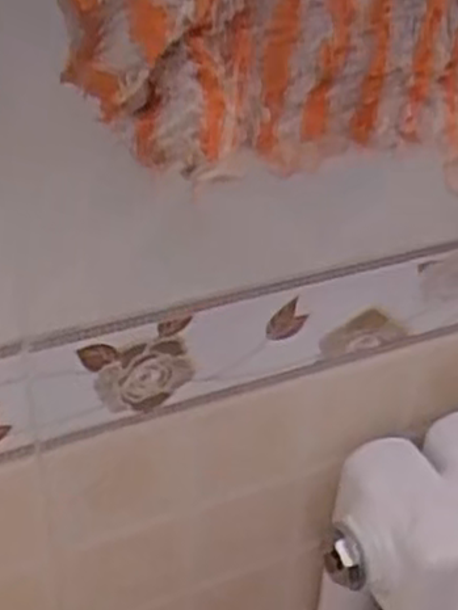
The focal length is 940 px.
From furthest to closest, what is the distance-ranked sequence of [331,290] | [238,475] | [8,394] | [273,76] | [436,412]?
[436,412] → [238,475] → [331,290] → [8,394] → [273,76]

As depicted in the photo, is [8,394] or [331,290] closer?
[8,394]

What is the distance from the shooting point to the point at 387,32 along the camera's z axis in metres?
0.290

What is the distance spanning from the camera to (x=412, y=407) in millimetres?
602

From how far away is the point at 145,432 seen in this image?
50.2 cm

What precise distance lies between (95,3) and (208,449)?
0.329 m

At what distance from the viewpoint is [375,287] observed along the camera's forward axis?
0.523 meters

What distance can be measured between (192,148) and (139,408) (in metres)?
0.246

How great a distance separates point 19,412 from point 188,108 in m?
0.237

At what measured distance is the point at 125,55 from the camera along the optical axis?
25.5 cm

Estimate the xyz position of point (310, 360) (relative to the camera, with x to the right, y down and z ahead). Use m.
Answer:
(0.046, 0.031, 0.529)

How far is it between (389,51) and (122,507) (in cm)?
32.2

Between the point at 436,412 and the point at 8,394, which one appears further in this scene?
the point at 436,412

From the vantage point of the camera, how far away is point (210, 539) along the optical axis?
0.578m

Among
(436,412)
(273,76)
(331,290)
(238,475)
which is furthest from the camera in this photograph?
(436,412)

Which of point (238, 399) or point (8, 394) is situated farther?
point (238, 399)

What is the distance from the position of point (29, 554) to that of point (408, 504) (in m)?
0.210

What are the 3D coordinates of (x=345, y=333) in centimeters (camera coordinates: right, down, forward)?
(6.6, 1.6, 53.1)

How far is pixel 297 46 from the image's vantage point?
0.281 meters

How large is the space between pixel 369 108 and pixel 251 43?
0.046m

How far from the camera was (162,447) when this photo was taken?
1.689ft

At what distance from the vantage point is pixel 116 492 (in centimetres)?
51.8

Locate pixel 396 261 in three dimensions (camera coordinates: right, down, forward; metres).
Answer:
(0.093, -0.024, 0.520)
